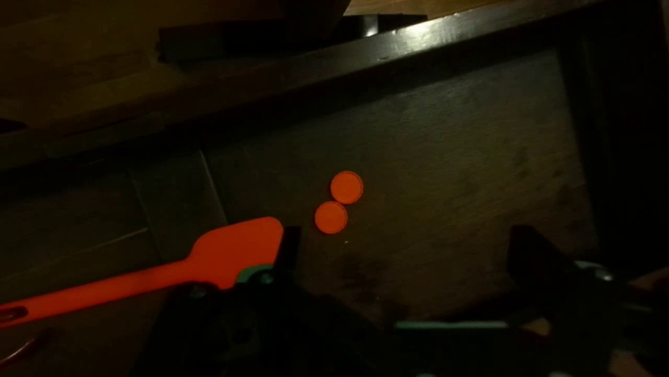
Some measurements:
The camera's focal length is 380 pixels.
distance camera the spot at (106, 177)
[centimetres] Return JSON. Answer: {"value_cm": 34.2}
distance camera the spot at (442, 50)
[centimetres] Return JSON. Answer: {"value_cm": 28.6}
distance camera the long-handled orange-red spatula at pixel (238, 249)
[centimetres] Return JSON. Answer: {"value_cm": 36.1}
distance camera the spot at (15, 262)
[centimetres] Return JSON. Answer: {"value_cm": 34.1}
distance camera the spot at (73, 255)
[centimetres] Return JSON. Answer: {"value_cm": 34.7}
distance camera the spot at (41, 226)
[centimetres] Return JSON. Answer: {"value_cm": 34.0}
